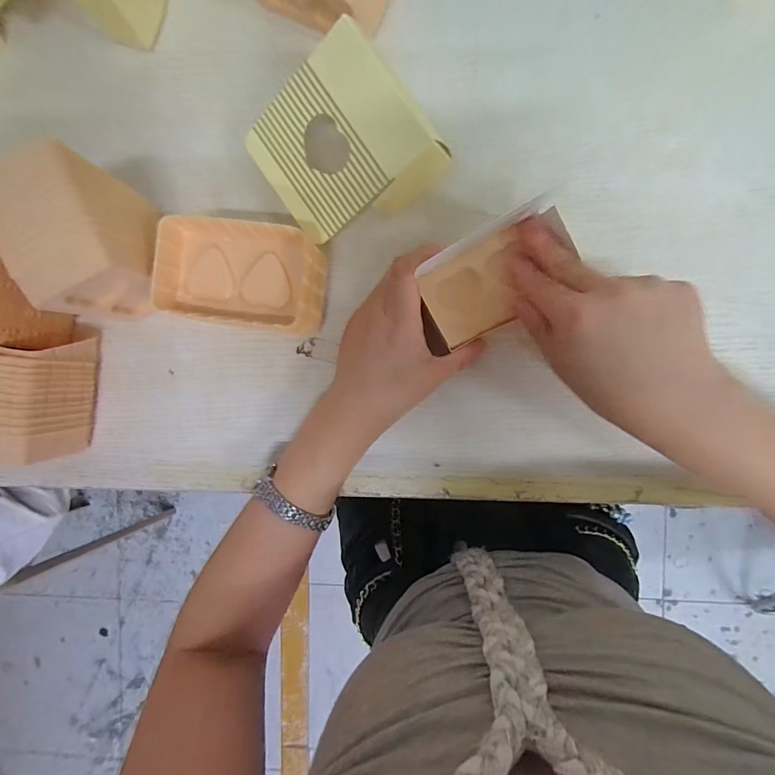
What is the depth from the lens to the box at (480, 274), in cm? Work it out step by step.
Edges: (421, 317), (569, 233)
Physical size parallel to the image plane ≈ 11.5 cm
Size in the image = √((569 − 421)² + (317 − 233)²) = 170 px
Focal length ≈ 410 px
Distance = focal length × physical size ÷ size in the image = 410 × 11.5 ÷ 170 = 27.7 cm
